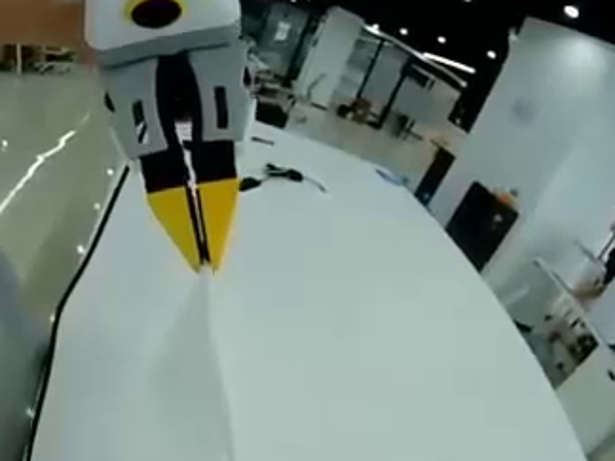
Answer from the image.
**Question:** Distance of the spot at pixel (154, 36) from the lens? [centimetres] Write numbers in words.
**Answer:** eighteen centimetres

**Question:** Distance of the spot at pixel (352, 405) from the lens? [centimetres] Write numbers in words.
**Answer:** fifty-four centimetres

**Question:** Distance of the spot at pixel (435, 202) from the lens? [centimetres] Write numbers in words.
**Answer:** three hundred thirty-eight centimetres

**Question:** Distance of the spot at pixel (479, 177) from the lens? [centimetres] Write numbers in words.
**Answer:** three hundred centimetres

